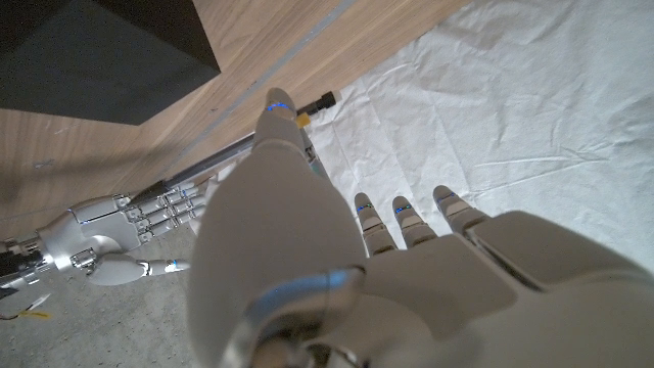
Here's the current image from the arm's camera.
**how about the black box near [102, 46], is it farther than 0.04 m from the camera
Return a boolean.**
True

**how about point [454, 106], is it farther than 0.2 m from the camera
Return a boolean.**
True

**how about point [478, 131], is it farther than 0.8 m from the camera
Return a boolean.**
False

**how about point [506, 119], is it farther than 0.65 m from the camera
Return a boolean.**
False

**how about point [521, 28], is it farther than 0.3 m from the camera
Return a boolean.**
True

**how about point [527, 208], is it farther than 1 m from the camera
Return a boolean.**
False

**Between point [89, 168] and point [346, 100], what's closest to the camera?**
Point [89, 168]

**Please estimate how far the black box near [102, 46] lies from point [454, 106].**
Approx. 0.526 m

